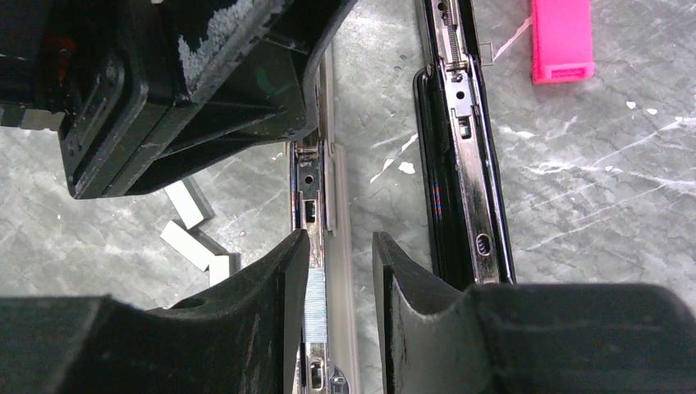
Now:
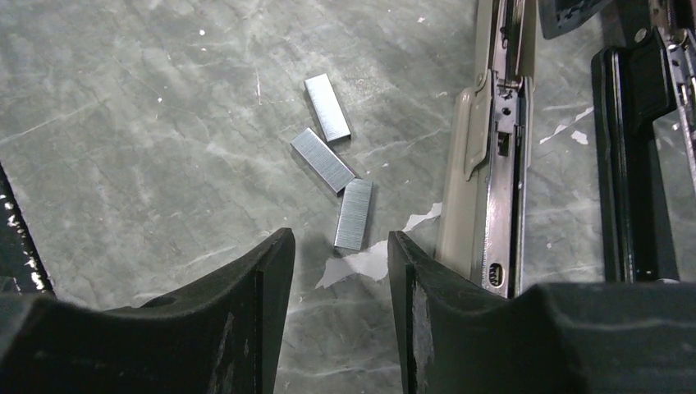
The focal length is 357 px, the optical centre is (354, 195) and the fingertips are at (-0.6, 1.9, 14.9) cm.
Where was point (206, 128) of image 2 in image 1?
[100, 233]
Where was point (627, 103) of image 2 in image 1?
[435, 131]
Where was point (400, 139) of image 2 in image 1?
[250, 208]
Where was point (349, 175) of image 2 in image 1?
[209, 255]
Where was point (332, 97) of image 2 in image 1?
[183, 189]
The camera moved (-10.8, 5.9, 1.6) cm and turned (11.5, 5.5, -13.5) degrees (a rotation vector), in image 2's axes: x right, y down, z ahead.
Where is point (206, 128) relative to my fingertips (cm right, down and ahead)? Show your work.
Same point in image 1: (100, 233)
Lens distortion: small
Without the rotation = (100, 233) rotated by (-11.5, -5.5, 13.5) degrees = (26, 241)
Parallax in x = 26 - 206 = -180 px
Pixels from centre = 26 - 354 = -328 px
Depth = (focal length * move right - pixels from centre * move ahead) / parallax = (357 * (-10.8) - (-328) * 1.6) / (-180) = (-3855.6 - (-524.8)) / (-180) = -3330.8 / (-180) = 18.5 cm
Right of the camera = (x - centre x) * depth / focal length = (206 - 354) * 18.5 / 357 = -7.7 cm
Down from the camera = (y - centre y) * depth / focal length = (128 - 195) * 18.5 / 357 = -3.5 cm
Offset = (right, down, depth) - fingertips = (-7.7, -3.5, 18.5) - (-0.6, 1.9, 14.9) = (-7.1, -5.4, 3.6) cm
Between the fingers? no
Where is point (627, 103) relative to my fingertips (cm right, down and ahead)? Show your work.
Same point in image 1: (435, 131)
Lens distortion: small
Without the rotation = (435, 131) rotated by (-11.5, -5.5, 13.5) degrees = (403, 219)
Parallax in x = 403 - 627 = -224 px
Pixels from centre = 403 - 354 = 49 px
Depth = (focal length * move right - pixels from centre * move ahead) / parallax = (357 * (-10.8) - 49 * 1.6) / (-224) = (-3855.6 - 78.4) / (-224) = -3934 / (-224) = 17.6 cm
Right of the camera ≈ 13.6 cm
Down from the camera ≈ -4.6 cm
Offset = (right, down, depth) - fingertips = (13.6, -4.6, 17.6) - (-0.6, 1.9, 14.9) = (14.2, -6.5, 2.7) cm
Between the fingers? no
